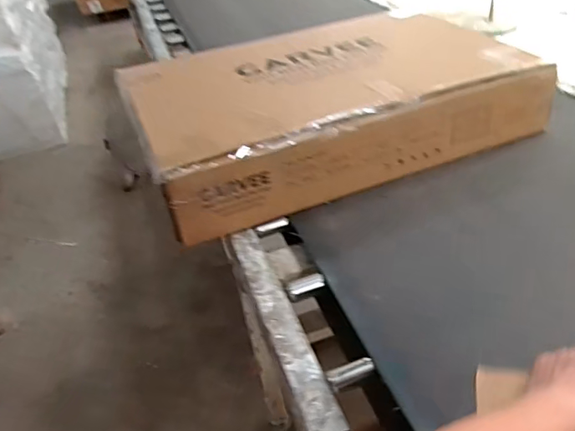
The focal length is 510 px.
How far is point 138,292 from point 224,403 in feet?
2.181

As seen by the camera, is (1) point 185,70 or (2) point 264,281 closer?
(2) point 264,281

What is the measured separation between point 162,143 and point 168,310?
1128 mm

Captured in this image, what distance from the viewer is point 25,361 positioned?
5.804ft

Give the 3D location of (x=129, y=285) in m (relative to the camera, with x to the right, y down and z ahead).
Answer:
(-0.638, 0.283, 2.090)

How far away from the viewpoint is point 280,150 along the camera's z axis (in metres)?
0.935

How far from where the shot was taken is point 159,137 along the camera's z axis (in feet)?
3.331

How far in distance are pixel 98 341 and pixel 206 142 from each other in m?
1.176

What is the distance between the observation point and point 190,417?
1578mm

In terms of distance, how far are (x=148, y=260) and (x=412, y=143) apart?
145.2 centimetres

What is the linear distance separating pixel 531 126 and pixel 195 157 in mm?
739

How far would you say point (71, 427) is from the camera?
5.175 feet

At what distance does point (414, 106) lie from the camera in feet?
3.308

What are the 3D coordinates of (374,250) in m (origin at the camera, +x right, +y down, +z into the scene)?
(0.156, 0.062, 0.896)

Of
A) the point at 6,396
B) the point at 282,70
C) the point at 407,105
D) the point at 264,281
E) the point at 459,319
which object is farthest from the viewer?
the point at 6,396

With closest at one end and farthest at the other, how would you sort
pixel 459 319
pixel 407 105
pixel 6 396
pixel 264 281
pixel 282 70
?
pixel 459 319 → pixel 264 281 → pixel 407 105 → pixel 282 70 → pixel 6 396

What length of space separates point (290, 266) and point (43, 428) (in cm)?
112.4

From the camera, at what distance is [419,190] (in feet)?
3.457

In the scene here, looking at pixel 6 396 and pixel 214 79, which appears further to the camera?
pixel 6 396

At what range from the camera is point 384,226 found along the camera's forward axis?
0.955 meters

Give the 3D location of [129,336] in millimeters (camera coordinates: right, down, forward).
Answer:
(-578, 443, 1887)

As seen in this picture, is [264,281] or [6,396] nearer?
[264,281]

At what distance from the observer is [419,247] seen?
2.944 ft
